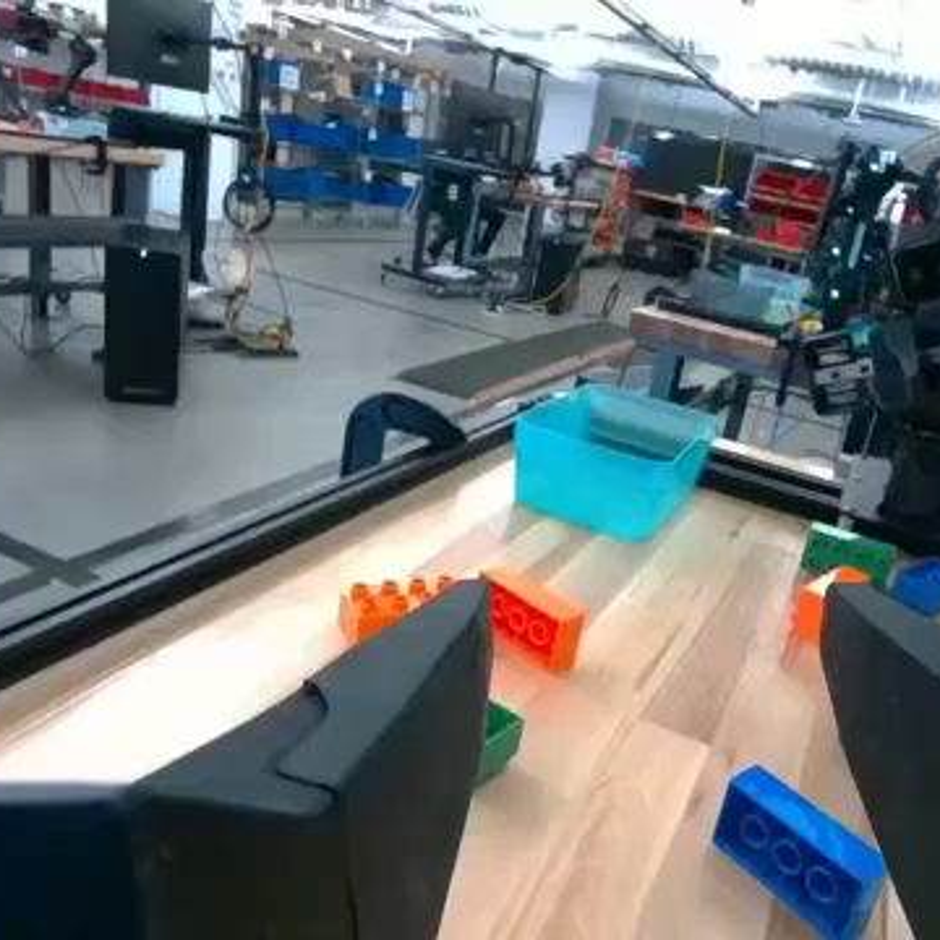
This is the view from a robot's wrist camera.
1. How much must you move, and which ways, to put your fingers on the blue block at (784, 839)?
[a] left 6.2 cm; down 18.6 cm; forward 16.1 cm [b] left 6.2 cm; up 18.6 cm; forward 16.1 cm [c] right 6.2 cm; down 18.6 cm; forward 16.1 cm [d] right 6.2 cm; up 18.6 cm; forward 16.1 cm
[c]
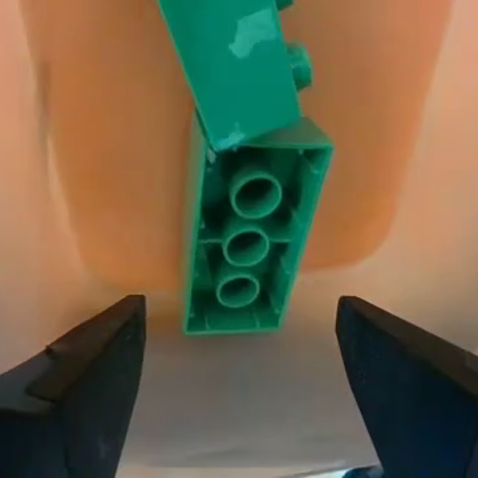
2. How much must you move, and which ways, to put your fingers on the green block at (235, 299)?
Left 0.3 cm; up 0.3 cm; forward 0.5 cm.
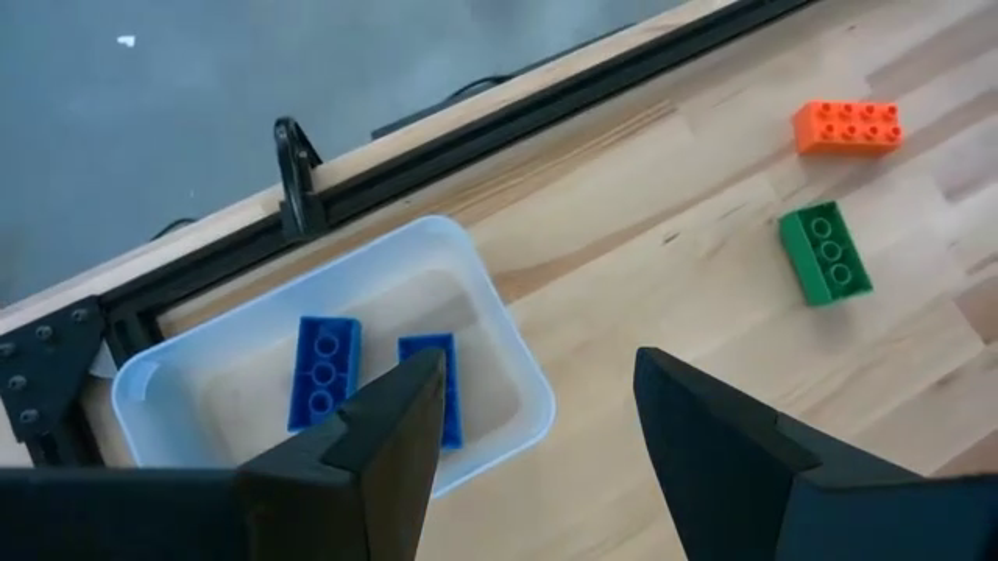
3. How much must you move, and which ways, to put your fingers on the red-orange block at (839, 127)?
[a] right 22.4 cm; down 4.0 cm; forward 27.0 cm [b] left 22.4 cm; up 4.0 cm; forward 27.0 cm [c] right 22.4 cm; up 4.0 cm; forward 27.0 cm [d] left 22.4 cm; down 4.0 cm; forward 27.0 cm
[c]
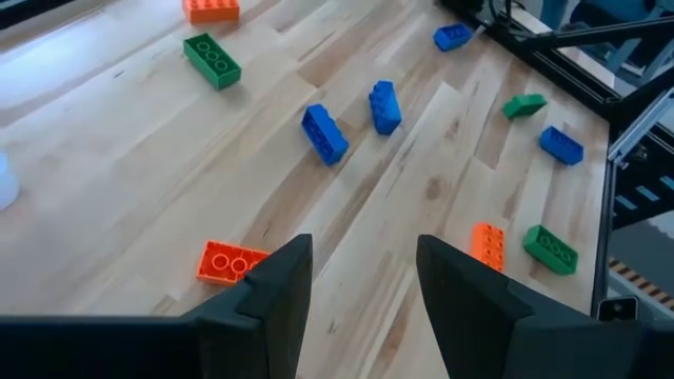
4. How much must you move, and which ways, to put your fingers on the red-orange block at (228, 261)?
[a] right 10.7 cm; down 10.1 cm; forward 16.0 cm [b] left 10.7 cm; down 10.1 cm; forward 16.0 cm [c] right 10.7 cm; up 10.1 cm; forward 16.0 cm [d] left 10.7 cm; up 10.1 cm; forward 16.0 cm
[b]
